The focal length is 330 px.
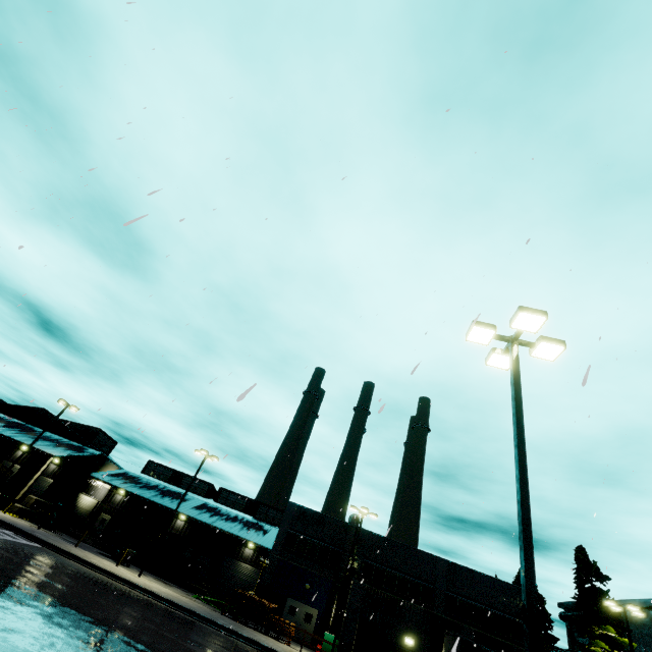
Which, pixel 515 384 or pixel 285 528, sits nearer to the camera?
pixel 515 384

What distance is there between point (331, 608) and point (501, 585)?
16.5 metres

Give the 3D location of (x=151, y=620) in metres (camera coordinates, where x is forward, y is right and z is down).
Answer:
(15.23, -8.16, 13.78)

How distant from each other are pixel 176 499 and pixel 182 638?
93.7ft

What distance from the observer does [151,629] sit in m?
13.9

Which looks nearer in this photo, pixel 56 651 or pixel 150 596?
pixel 56 651

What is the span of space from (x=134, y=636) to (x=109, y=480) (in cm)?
3357

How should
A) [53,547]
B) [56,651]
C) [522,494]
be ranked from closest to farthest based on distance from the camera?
[522,494], [56,651], [53,547]

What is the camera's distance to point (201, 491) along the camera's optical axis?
46.1 metres

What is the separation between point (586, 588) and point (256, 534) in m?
31.0

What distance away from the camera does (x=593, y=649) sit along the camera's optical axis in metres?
23.8

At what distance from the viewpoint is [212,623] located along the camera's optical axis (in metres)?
20.1

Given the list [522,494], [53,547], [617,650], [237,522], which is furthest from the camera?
[237,522]

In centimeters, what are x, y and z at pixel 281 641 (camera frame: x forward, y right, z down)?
(2544, -346, 2460)

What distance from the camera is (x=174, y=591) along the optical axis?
27.3 metres

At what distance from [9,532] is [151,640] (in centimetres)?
1806

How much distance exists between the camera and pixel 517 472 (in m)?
6.97

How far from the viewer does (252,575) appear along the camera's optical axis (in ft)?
124

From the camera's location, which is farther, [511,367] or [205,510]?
[205,510]

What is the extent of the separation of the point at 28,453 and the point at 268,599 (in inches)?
1354

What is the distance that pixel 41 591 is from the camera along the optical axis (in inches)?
493

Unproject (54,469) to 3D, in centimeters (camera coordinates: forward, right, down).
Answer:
(3916, -3261, 1719)

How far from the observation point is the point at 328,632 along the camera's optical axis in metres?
28.1
